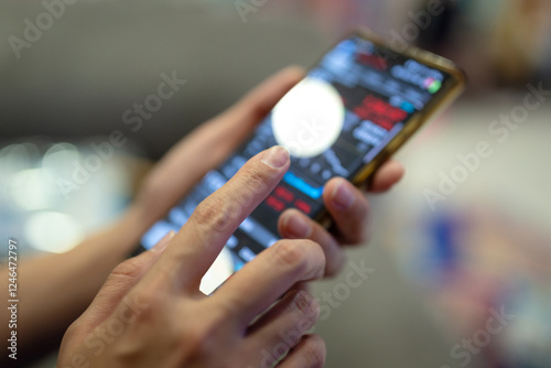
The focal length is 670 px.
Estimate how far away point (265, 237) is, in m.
0.25
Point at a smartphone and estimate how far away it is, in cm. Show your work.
Location: (327, 138)
Edges: (138, 250), (433, 54)
Size in pixels = sqrt((433 - 138)^2 + (250 - 54)^2) = 354 px
Actual size: about 14.0 cm
Distance = focal length * actual size / size in pixels = 670 * 14.0 / 354 = 26.5 cm
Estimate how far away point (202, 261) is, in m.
0.19
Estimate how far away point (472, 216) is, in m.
0.35
